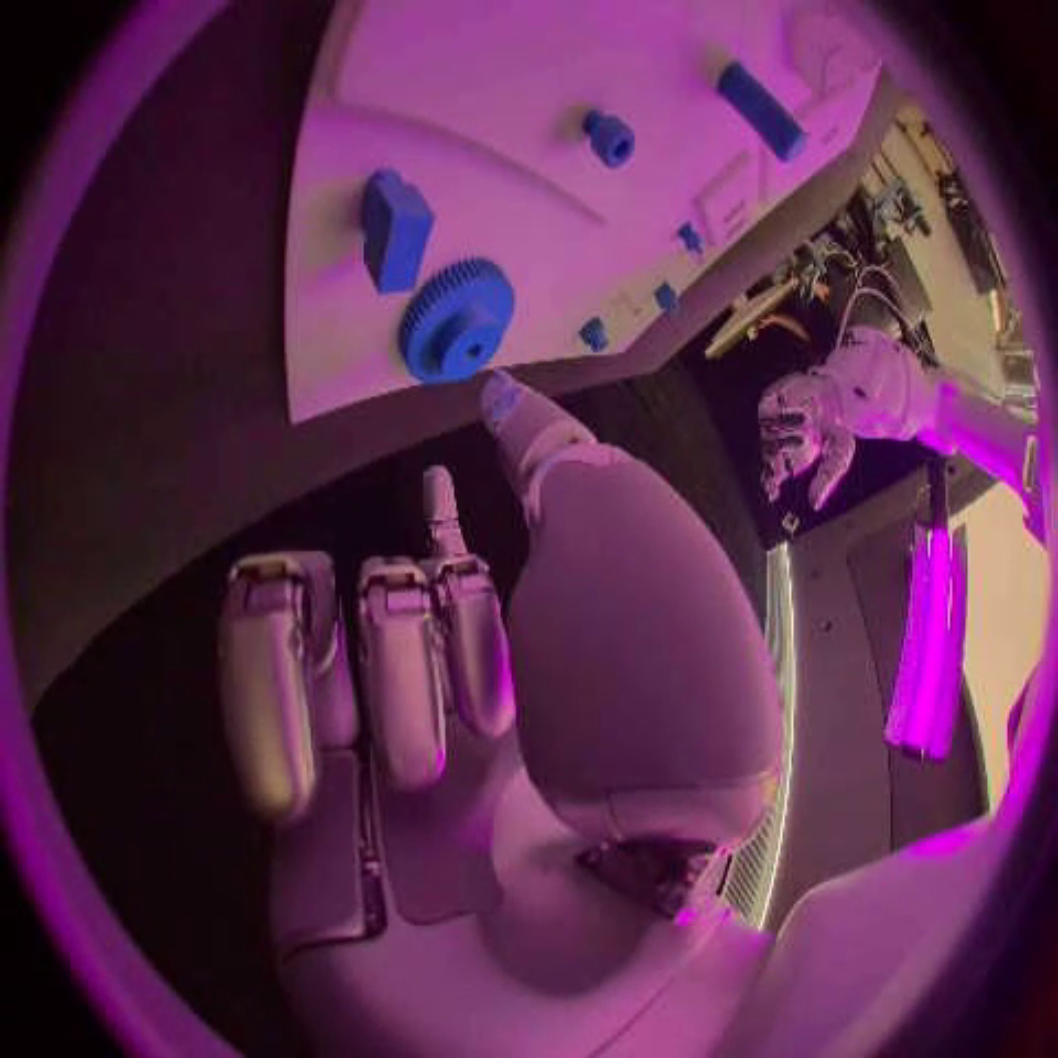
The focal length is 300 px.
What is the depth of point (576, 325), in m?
0.224
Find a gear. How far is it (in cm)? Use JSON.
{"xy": [457, 320], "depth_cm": 11.5}
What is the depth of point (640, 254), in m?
0.173
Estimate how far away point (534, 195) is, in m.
0.090
